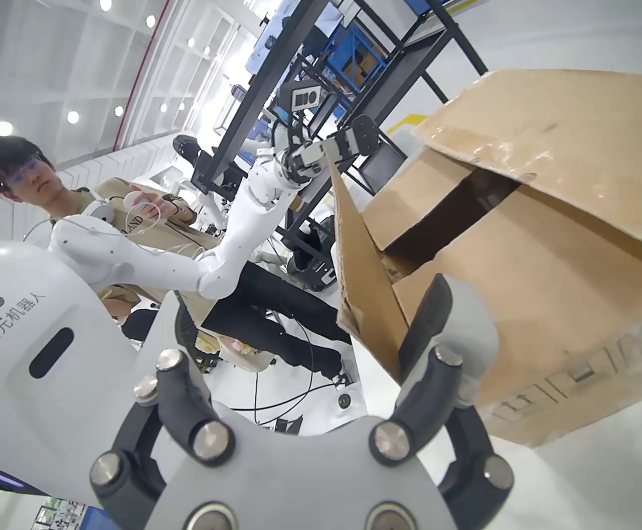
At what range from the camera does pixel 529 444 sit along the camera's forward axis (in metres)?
0.20

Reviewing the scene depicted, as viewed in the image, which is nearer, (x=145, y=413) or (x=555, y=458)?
(x=145, y=413)

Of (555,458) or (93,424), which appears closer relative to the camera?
(555,458)

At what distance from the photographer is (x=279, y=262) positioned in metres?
1.74

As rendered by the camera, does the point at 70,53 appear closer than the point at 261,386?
No

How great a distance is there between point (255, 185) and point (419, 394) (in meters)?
0.50

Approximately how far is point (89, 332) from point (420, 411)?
422 mm

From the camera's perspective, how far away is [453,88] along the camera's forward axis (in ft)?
5.37

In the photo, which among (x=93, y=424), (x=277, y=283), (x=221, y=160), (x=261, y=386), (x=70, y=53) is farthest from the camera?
(x=70, y=53)

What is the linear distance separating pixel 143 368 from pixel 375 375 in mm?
394

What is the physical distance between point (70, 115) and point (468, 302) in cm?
548.7

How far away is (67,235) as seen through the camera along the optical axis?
0.38 metres

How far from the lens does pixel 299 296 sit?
1095 mm

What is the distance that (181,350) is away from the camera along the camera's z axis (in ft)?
0.27

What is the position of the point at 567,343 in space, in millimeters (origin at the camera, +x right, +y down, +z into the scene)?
(125, 38, 111)

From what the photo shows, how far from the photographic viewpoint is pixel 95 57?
3.12 metres

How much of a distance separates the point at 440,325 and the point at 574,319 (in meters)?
0.10

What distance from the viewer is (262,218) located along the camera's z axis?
0.52m

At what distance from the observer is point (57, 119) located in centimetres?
318.8

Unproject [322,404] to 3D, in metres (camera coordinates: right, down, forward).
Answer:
(0.027, 0.494, 0.851)

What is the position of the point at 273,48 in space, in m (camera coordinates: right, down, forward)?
(-0.111, -0.584, 0.620)

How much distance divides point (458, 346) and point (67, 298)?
17.04 inches

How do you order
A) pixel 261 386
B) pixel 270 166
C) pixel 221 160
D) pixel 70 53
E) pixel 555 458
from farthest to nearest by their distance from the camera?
pixel 70 53 → pixel 261 386 → pixel 221 160 → pixel 270 166 → pixel 555 458
